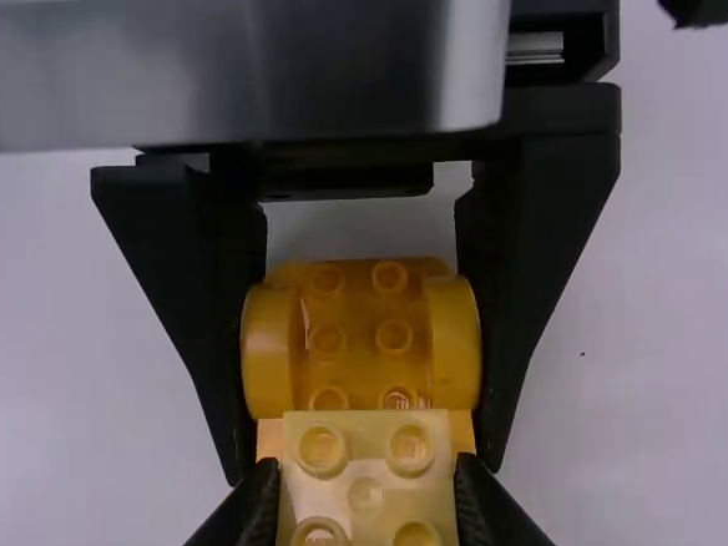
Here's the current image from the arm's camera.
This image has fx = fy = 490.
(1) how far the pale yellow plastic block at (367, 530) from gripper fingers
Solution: 1.0 cm
